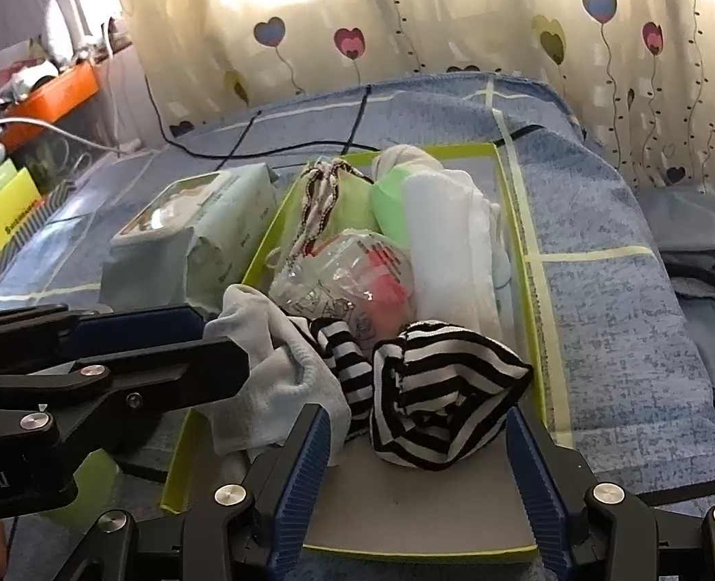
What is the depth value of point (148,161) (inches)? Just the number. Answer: 22.8
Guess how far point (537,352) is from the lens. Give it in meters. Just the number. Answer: 0.158
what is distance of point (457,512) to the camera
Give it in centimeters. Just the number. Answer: 14.8
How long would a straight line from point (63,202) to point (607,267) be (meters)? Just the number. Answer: 0.793
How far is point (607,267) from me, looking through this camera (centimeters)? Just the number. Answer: 22.2
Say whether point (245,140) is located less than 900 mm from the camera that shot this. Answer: yep
